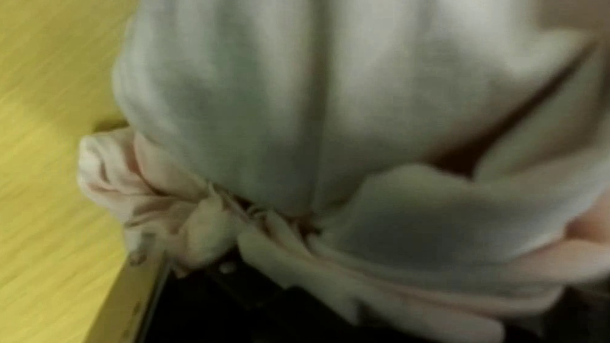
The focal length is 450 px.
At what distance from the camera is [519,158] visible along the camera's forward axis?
109mm

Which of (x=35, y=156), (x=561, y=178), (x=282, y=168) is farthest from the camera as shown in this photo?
(x=35, y=156)

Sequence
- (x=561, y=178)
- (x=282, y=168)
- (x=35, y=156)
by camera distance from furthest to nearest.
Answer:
1. (x=35, y=156)
2. (x=282, y=168)
3. (x=561, y=178)

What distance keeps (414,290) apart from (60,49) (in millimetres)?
126

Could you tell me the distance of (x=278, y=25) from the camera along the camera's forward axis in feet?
0.39

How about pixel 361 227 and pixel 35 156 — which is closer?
pixel 361 227

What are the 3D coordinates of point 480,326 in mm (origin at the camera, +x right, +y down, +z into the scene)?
(38, 34, 97)

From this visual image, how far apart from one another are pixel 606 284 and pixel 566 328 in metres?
0.03

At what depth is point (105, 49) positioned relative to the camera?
140 mm

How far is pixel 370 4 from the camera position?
11.3 cm

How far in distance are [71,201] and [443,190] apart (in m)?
0.13

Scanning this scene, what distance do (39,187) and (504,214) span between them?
0.15 metres

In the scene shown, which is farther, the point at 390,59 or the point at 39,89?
the point at 39,89

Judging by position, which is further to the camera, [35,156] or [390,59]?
[35,156]

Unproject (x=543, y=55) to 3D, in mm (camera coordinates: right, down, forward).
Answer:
(58, -28, 109)

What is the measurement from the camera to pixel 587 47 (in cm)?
10.8

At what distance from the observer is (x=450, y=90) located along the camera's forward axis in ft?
0.37

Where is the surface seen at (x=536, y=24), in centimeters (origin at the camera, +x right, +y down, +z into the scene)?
(5.7, -3.6, 11.1)

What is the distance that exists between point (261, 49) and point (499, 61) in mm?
60

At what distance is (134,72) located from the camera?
0.425 ft

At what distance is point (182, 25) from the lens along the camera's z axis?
0.409ft

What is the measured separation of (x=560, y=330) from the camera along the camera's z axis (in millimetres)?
86

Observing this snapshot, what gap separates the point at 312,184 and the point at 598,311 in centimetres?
7.3
